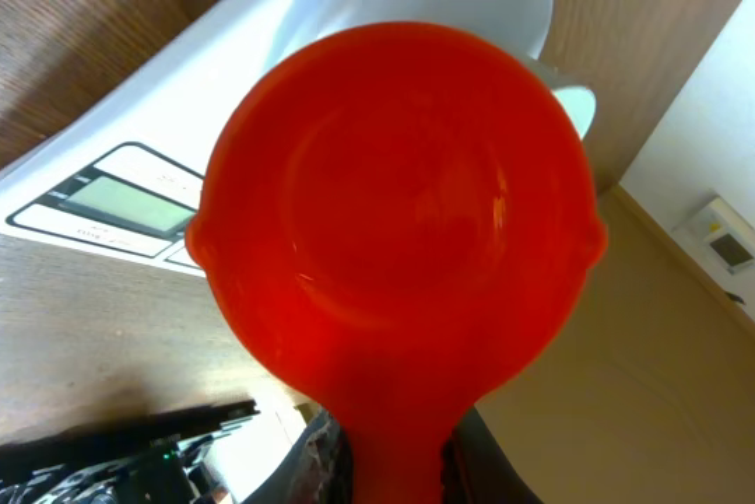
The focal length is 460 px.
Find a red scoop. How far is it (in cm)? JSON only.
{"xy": [396, 237], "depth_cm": 9.4}
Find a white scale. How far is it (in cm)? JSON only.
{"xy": [97, 195], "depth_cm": 16.1}
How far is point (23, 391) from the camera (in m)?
0.273
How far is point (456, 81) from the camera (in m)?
0.084
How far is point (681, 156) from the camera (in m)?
0.703
